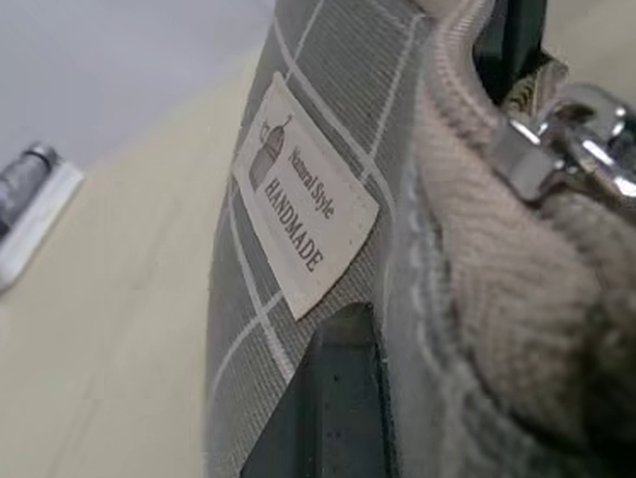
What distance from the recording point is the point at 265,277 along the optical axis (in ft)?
0.45

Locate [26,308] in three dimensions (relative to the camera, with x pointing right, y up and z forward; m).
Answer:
(-0.233, -0.056, 0.538)

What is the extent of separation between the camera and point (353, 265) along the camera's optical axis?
0.353ft

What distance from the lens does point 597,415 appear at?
5.2cm

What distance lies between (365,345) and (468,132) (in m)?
0.03

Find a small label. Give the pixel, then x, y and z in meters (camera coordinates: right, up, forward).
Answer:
(307,202), at (-0.002, 0.007, 0.127)

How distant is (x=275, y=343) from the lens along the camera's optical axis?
124mm

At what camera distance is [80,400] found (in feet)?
1.14

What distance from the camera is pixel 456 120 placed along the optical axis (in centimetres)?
7.0

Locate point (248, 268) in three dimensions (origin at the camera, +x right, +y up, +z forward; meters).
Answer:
(-0.015, -0.007, 0.145)

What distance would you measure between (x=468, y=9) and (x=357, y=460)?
0.06m

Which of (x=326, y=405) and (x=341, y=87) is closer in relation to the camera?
(x=326, y=405)

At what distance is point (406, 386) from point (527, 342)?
12 millimetres

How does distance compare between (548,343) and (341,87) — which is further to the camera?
(341,87)

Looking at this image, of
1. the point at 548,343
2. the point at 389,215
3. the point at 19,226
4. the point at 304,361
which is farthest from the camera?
the point at 19,226

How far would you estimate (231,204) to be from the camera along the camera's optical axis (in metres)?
0.17

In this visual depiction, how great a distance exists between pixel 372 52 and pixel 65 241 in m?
0.54

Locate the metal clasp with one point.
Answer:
[580, 152]

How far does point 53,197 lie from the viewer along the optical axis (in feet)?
2.31
